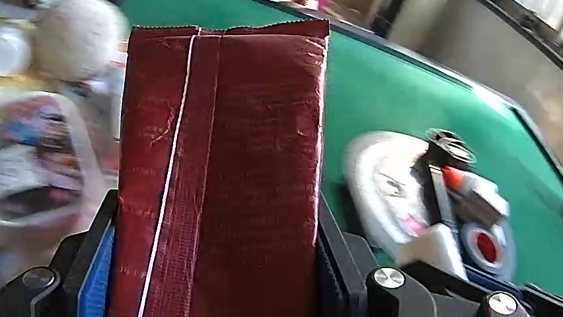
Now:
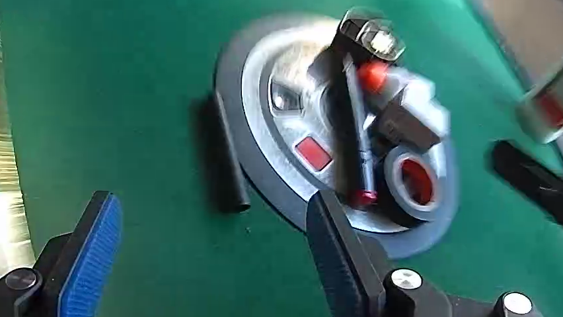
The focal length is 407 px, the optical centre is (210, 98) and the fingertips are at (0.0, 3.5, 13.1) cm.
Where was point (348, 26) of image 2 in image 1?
[435, 136]
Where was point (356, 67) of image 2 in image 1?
[441, 169]
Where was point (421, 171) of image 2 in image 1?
[489, 240]
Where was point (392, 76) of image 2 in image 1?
[467, 175]
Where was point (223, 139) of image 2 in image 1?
[353, 210]
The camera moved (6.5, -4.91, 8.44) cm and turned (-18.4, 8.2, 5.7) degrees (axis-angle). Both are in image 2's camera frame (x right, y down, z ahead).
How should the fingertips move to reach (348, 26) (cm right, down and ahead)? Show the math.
In image 1: (435, 136)
Lens distortion: too large to triangulate
Estimated depth ≈ 33.7 cm
Right of the camera ≈ 12.1 cm
Down from the camera ≈ -6.3 cm
Offset = (right, down, depth) - fingertips = (12.1, -6.3, 33.7) - (0.0, 3.5, 13.1) = (12.1, -9.8, 20.6) cm
Between the fingers? no
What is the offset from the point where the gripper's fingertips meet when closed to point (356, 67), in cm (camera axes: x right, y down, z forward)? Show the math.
In image 1: (441, 169)
Lens distortion: too large to triangulate
Estimated depth ≈ 32.8 cm
Right of the camera ≈ 12.4 cm
Down from the camera ≈ -2.6 cm
Offset = (right, down, depth) - fingertips = (12.4, -2.6, 32.8) - (0.0, 3.5, 13.1) = (12.4, -6.1, 19.7) cm
Between the fingers? no
